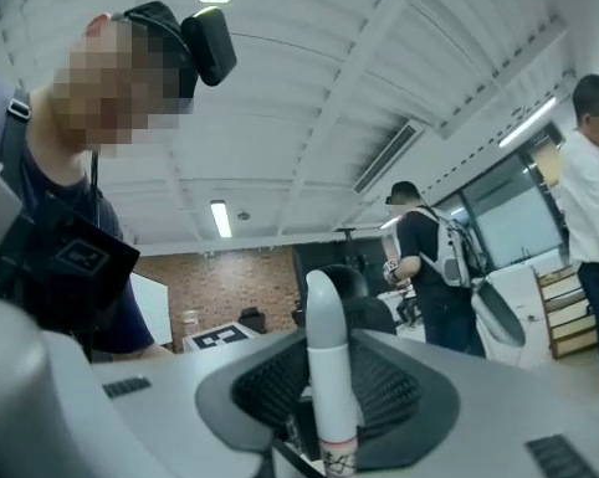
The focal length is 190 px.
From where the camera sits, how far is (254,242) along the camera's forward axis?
422.3cm

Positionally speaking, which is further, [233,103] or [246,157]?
[246,157]

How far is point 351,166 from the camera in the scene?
277.5 cm

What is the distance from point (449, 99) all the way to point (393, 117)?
82.0 centimetres

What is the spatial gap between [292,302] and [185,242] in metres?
2.59

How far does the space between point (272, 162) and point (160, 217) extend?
7.691 feet

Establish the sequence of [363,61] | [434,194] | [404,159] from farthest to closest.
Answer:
[434,194]
[404,159]
[363,61]

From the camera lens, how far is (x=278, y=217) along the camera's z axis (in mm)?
3978

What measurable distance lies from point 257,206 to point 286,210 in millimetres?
529

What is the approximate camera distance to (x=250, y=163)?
7.872 feet

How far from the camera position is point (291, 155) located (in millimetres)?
2389

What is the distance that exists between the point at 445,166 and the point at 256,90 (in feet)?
12.18

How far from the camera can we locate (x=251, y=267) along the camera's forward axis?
4.02m

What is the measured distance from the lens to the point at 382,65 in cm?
127.3

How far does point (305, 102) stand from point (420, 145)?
1561 mm

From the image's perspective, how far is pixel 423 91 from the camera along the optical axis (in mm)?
1504

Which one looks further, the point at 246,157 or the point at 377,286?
the point at 246,157

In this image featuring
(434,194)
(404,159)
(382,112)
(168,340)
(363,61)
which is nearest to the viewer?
(363,61)

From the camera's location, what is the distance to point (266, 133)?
6.525 feet

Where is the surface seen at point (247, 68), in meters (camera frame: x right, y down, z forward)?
(-0.496, -1.440, 1.268)

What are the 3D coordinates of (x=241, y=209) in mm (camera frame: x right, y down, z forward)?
(-1063, -538, 3407)

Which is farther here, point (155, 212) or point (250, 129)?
point (155, 212)

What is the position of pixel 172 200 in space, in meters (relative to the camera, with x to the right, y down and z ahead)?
(-2.054, -0.592, 2.763)
